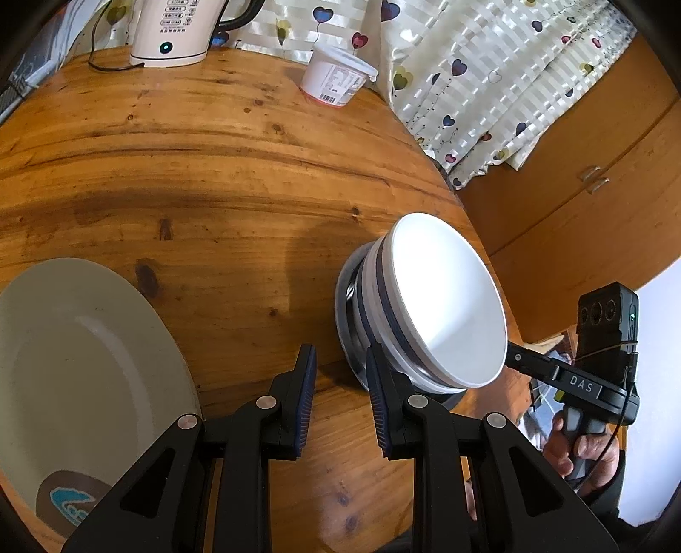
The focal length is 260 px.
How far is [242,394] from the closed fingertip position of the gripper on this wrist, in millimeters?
61

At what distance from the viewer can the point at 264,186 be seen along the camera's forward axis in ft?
0.687

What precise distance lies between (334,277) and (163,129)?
8.81 inches

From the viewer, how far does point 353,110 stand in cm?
39.5

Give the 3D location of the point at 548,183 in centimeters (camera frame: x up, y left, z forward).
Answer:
(37.5, -77.5, 67.9)

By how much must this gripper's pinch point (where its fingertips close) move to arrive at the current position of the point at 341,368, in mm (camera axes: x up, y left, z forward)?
(-22, -2, 41)

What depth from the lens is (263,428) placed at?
7.0cm

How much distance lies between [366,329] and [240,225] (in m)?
0.122

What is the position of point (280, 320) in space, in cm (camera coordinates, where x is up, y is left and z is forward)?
(-2.3, 3.8, 16.6)

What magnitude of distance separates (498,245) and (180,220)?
106.4 cm

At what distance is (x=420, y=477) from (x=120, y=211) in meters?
0.221

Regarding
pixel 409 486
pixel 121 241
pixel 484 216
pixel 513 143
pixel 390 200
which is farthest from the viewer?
pixel 484 216

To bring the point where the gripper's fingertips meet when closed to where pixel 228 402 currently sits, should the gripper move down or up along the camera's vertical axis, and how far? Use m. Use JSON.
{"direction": "down", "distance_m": 0.031}

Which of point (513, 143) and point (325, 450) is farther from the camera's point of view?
point (513, 143)

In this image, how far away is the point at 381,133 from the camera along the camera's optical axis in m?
0.395

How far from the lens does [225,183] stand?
0.623 feet

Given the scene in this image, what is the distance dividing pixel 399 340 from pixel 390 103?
2.109ft

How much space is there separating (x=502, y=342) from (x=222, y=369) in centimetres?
17.9

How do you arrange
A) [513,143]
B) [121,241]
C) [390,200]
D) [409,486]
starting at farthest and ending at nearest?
1. [513,143]
2. [390,200]
3. [409,486]
4. [121,241]

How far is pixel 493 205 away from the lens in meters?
0.889

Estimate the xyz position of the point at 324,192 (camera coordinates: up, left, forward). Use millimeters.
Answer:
(90, 14, 243)

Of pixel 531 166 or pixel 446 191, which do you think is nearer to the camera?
pixel 446 191

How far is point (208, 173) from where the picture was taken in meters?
0.185

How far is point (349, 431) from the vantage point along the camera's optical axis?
153 millimetres

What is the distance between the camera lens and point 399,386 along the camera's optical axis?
8.8cm

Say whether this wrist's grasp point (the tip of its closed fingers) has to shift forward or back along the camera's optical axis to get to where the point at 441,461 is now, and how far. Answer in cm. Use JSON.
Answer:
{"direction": "back", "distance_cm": 8.0}

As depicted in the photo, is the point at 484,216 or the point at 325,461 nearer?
the point at 325,461
